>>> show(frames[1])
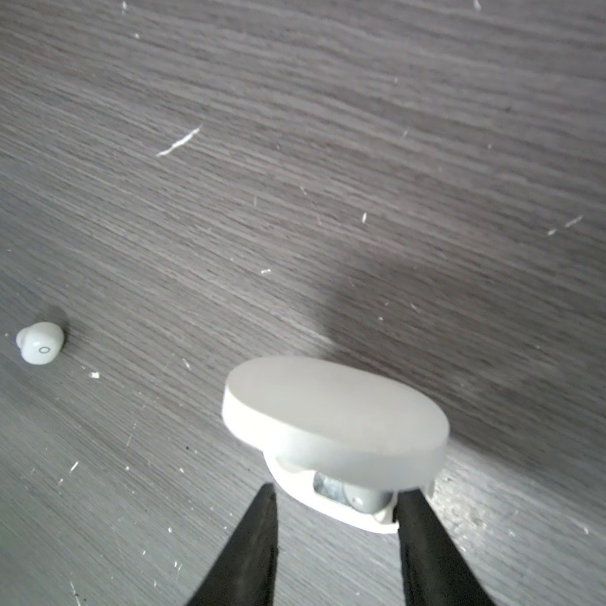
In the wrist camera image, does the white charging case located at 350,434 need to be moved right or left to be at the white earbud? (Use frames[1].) Left
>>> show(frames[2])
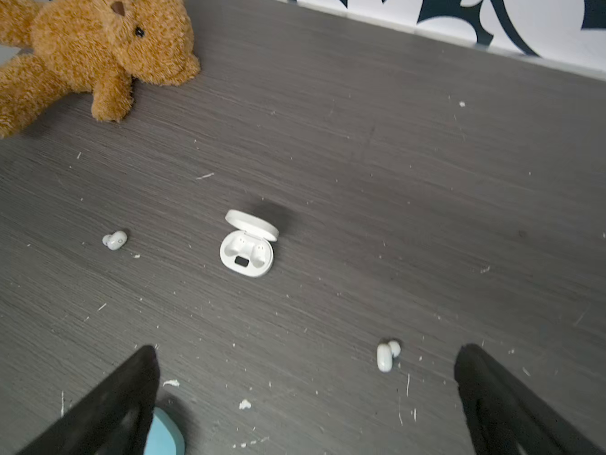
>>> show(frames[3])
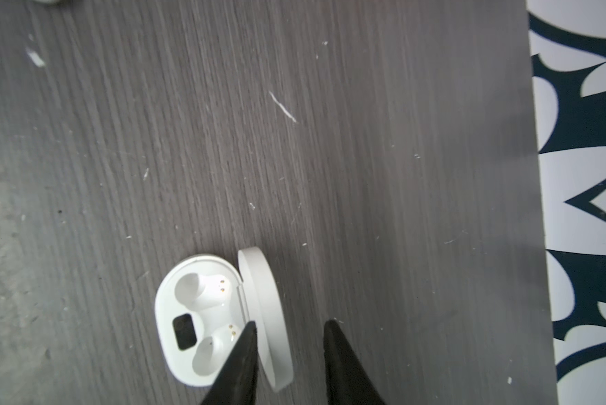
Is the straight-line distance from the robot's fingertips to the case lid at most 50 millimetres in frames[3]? Yes
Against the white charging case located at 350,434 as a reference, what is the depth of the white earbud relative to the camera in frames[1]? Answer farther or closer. Farther
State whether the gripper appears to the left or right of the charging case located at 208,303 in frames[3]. Right
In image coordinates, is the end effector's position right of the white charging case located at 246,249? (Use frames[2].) Yes
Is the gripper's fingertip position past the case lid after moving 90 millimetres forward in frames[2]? No
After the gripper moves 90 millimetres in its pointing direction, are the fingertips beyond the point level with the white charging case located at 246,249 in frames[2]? No
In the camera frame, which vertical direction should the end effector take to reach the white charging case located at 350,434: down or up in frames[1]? Up
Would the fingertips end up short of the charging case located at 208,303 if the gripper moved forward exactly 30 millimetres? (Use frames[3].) No
